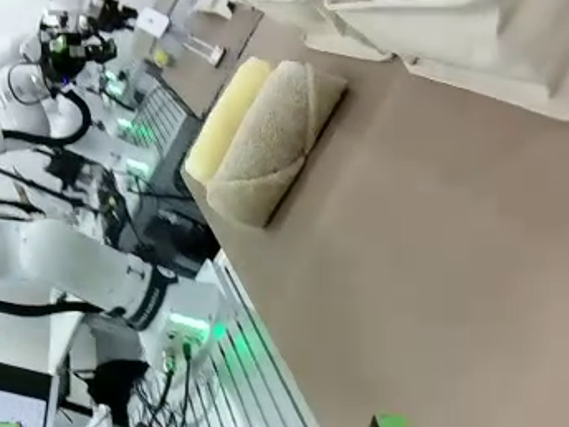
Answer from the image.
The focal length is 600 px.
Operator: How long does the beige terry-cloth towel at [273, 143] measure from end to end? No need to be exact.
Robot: about 21 cm
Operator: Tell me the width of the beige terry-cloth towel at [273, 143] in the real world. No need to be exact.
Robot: about 9 cm
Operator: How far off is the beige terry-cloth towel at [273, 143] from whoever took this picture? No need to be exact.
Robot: about 70 cm
